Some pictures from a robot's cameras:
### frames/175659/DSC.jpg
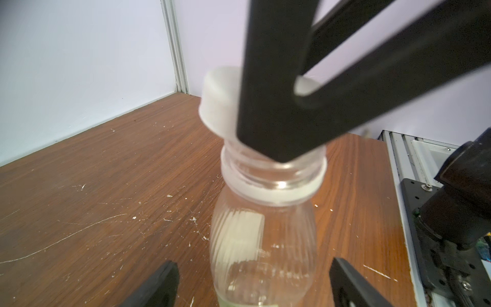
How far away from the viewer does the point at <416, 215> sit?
26.9cm
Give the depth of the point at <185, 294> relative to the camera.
19.4cm
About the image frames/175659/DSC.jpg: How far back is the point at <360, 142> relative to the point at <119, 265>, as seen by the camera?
22.8cm
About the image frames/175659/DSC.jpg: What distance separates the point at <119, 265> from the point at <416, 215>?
43.1cm
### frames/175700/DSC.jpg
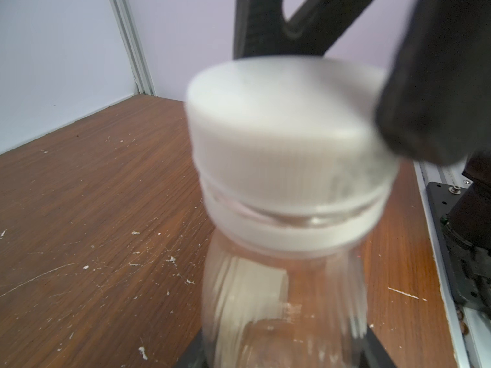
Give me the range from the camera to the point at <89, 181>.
37.0cm
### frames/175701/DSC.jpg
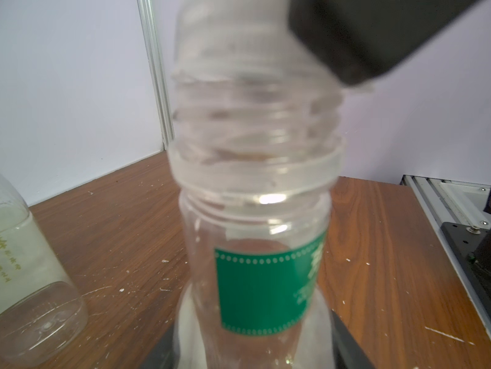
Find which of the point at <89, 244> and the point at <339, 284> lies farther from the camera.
the point at <89, 244>
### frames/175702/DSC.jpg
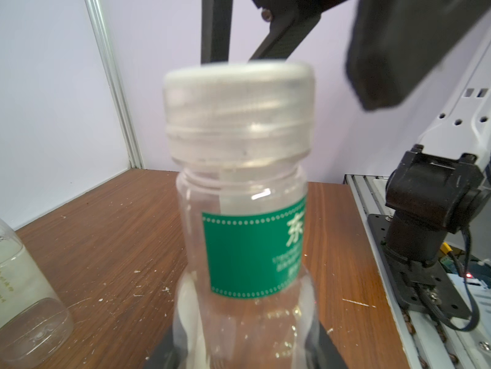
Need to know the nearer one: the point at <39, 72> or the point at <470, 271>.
the point at <470, 271>
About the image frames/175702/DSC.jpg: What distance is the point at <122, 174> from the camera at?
66.1cm
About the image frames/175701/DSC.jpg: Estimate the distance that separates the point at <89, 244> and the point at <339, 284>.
35.5cm
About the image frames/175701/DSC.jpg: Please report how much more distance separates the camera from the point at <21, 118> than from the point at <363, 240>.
8.8cm
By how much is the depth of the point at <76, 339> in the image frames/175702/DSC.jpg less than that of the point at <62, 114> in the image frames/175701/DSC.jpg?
24.0cm
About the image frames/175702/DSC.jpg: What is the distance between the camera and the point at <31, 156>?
45.8cm
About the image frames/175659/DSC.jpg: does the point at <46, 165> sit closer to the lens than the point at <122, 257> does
no
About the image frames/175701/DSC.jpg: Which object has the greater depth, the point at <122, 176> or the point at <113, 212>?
the point at <122, 176>
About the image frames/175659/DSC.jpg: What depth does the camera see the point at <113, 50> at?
47.1cm
